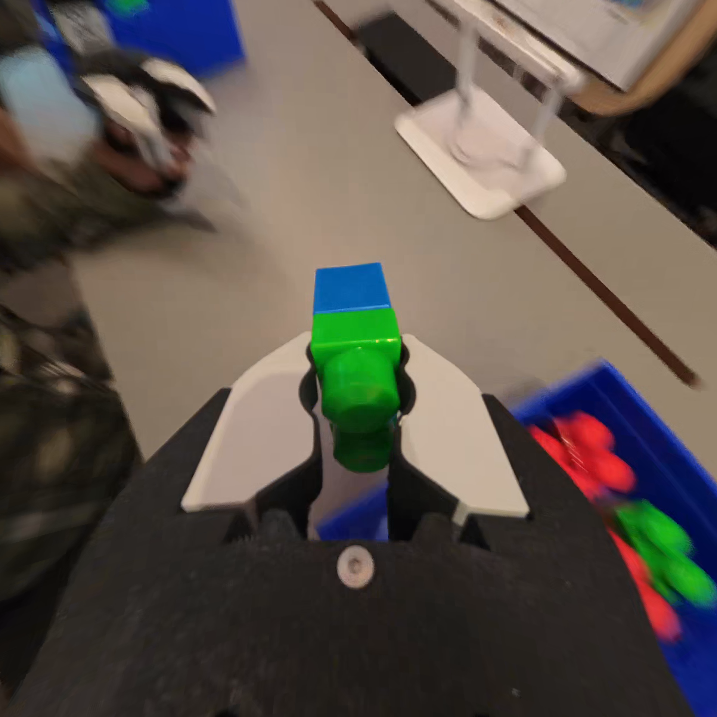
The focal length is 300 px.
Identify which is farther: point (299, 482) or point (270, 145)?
point (270, 145)

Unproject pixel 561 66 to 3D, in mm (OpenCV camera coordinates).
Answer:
(190, -273, 282)

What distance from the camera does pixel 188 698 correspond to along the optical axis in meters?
0.037

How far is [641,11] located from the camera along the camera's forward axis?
0.236m

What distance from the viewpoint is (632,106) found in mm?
269

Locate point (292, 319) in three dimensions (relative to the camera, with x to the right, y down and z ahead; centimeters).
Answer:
(-8.5, -5.1, 39.2)

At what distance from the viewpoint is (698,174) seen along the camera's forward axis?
0.804 meters

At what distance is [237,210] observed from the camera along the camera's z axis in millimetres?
447

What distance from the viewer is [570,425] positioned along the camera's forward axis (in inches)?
10.93

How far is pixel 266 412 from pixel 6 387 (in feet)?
1.398

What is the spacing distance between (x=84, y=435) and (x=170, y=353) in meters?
0.155

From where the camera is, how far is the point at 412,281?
403 millimetres

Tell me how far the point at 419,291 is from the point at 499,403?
0.328 meters

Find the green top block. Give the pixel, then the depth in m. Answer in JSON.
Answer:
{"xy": [355, 341], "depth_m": 0.104}

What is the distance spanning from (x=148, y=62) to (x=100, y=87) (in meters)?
0.065

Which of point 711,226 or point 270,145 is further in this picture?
point 711,226

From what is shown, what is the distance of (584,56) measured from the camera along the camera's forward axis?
0.891ft

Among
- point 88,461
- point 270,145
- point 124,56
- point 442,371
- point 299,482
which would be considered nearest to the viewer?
point 299,482
